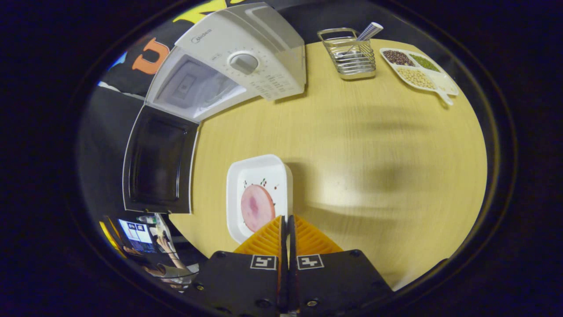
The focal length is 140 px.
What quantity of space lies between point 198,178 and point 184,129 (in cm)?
20.2

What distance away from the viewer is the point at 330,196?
0.603ft

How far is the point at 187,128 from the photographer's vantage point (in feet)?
1.33

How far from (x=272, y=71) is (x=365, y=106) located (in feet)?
0.50

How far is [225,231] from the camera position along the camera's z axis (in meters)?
0.29

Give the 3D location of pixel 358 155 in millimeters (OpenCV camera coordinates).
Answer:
(104, -9, 174)

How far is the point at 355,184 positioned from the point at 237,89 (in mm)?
326

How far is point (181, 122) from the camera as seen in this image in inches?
14.99

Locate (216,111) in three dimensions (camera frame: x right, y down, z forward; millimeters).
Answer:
(-190, -165, 353)

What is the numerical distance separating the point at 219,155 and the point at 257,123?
0.468 ft

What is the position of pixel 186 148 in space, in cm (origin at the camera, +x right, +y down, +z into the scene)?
(-32.7, -5.1, 39.8)

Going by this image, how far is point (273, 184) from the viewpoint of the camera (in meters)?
0.18

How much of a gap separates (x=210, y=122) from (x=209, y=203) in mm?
290

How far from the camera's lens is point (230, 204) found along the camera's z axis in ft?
0.71

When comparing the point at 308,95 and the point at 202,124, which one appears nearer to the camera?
the point at 308,95

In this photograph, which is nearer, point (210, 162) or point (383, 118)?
point (383, 118)

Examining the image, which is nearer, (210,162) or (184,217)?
(210,162)

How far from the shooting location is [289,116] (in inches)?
9.74

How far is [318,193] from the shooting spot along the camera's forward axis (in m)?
0.19

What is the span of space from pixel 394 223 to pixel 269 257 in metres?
0.17

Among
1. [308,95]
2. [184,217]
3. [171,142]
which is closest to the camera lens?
[308,95]

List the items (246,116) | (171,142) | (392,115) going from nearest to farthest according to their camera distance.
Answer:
(392,115) < (246,116) < (171,142)

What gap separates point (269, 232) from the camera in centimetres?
11.0
